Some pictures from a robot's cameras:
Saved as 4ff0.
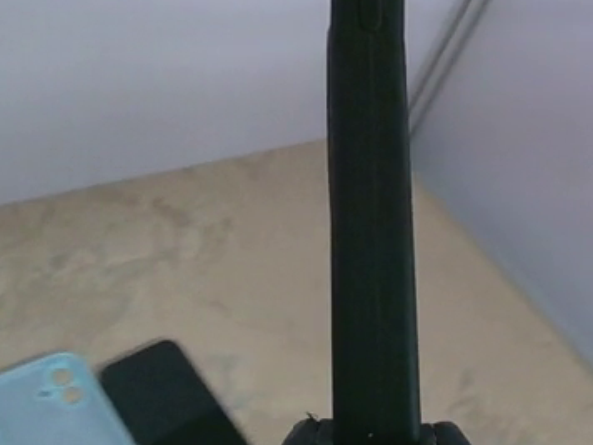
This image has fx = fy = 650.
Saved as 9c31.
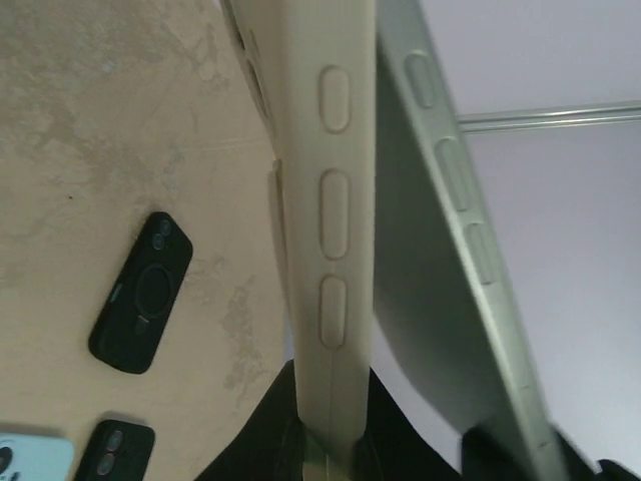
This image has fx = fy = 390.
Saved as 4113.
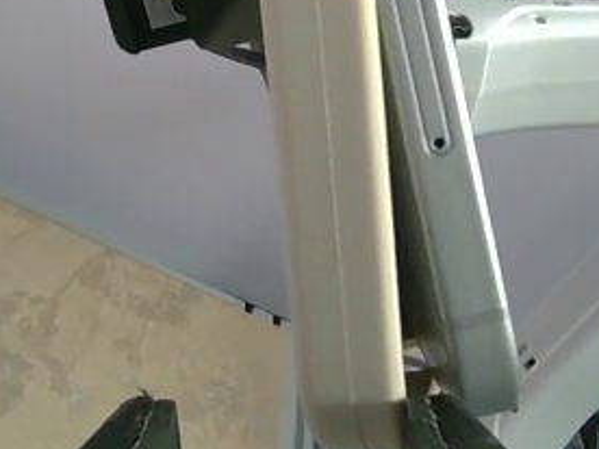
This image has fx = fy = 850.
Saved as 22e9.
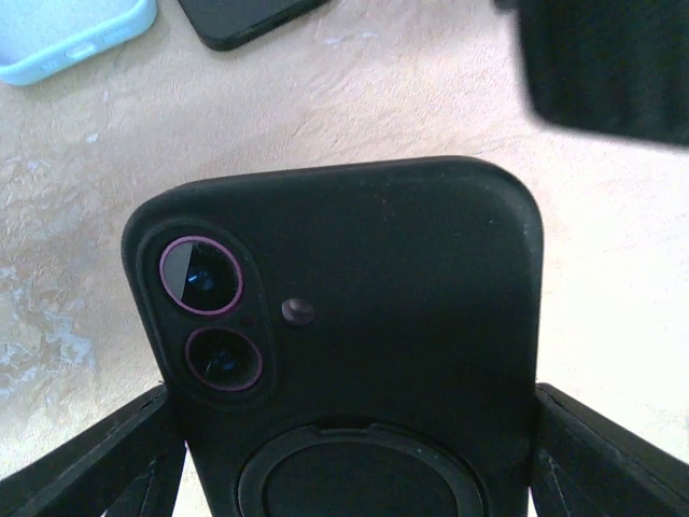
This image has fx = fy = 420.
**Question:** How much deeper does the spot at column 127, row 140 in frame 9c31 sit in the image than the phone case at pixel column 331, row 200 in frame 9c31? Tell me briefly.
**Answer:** 0.316 m.

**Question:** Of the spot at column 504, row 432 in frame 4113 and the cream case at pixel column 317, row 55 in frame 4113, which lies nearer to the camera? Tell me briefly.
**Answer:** It's the cream case at pixel column 317, row 55 in frame 4113.

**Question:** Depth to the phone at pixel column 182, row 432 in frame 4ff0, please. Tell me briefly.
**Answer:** Estimated at 0.507 m.

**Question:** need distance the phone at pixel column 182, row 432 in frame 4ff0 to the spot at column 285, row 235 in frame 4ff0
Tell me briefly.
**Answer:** 0.255 m or so.

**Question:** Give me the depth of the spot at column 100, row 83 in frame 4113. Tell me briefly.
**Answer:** Depth: 0.751 m.

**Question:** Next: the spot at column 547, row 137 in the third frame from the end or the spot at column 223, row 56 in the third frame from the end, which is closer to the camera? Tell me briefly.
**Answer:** The spot at column 223, row 56 in the third frame from the end sits closer.

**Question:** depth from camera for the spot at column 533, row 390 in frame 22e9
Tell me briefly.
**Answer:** It's 0.077 m away.

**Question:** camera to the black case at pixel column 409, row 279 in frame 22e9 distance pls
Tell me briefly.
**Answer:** Its depth is about 0.070 m.

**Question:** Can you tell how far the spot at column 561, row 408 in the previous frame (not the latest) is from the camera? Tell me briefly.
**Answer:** Maybe 0.488 m.

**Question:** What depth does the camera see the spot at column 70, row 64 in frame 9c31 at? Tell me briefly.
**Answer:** The spot at column 70, row 64 in frame 9c31 sits about 0.307 m away.

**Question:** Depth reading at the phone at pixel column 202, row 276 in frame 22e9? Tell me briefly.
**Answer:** 0.073 m, roughly.

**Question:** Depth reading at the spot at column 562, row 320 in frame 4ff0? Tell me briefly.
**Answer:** About 0.798 m from the camera.

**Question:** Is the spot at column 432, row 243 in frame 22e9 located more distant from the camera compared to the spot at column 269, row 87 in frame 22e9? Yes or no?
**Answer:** no

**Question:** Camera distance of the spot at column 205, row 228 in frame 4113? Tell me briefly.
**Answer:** Roughly 0.824 m from the viewpoint.

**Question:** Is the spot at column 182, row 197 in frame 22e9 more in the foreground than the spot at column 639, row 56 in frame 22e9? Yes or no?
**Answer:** no

